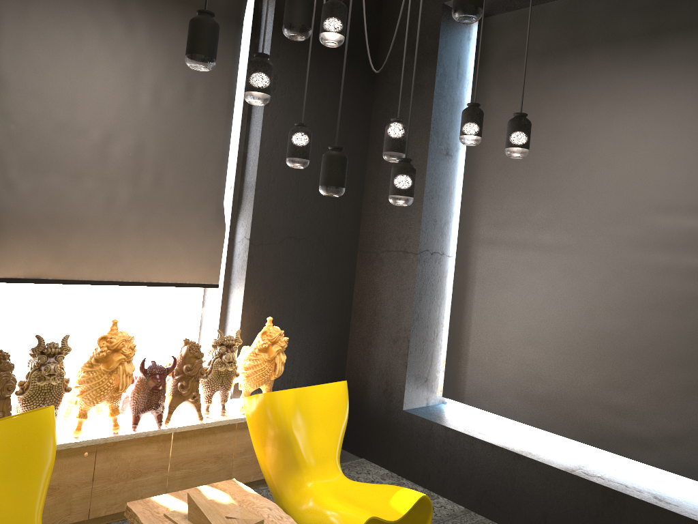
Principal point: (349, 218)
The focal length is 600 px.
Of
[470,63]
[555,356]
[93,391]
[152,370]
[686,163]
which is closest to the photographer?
[93,391]

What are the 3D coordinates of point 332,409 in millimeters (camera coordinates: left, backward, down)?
(97, -3634, 1149)

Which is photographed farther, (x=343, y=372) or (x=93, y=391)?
(x=343, y=372)

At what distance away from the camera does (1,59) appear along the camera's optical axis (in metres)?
3.49

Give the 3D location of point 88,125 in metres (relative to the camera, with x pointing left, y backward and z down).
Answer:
(1.66, -3.86, -0.59)

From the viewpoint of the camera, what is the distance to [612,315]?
3.97 metres

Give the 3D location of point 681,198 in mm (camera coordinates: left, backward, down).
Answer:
(-2058, -3735, -120)

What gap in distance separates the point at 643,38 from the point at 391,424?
332 centimetres

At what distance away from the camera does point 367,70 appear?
5.18 metres

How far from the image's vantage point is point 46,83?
3.67 metres

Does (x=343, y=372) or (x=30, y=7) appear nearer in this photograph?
(x=30, y=7)

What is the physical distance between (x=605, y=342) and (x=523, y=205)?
3.75 feet

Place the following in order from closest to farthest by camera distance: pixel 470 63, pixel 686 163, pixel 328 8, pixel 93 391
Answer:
pixel 328 8
pixel 93 391
pixel 686 163
pixel 470 63

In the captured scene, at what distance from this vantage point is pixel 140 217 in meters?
4.10

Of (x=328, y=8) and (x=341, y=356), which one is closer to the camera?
(x=328, y=8)

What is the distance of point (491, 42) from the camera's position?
4904mm

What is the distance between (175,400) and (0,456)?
1277mm

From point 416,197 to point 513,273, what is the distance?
0.94 m

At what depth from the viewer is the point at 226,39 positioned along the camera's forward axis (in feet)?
14.8

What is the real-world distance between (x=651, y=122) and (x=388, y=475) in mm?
3142

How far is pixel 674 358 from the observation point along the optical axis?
12.1ft

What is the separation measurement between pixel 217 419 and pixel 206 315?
102cm

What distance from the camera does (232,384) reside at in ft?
13.0
